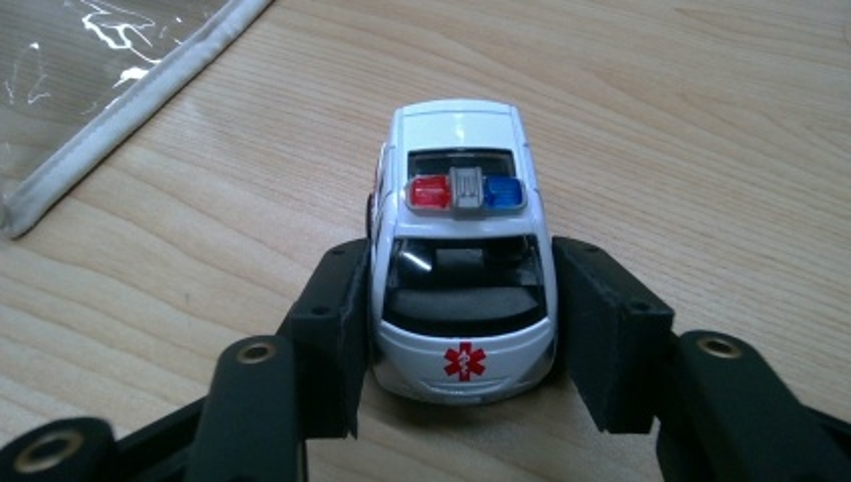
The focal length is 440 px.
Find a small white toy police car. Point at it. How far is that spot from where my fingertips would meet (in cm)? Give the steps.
Where the fingertips would meet: at (459, 274), depth ≈ 11.2 cm
Small white toy police car: at (462, 282), depth ≈ 8.3 cm
Forward = object depth - fingertip depth = 8.3 - 11.2 = -2.9 cm
Right of the fingertips ≈ -0.2 cm
Down from the fingertips ≈ -0.1 cm
Distance = sqrt(forward^2 + right^2 + down^2) = sqrt((-2.9)^2 + (-0.2)^2 + (-0.1)^2) = 2.9 cm
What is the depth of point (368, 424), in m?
0.098
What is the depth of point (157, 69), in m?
0.152
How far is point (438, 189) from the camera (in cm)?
8.2
